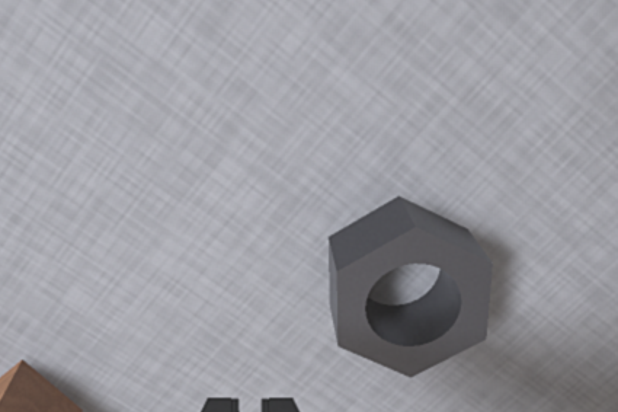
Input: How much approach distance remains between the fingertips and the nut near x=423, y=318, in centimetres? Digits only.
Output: 5.0
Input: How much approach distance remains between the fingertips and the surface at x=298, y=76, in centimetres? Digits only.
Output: 5.9
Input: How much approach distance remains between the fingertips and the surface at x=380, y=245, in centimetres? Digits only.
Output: 4.0
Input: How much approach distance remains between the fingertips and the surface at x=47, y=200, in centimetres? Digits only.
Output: 6.0
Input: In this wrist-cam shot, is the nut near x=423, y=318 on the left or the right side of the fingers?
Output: right
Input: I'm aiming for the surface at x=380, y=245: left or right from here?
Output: right
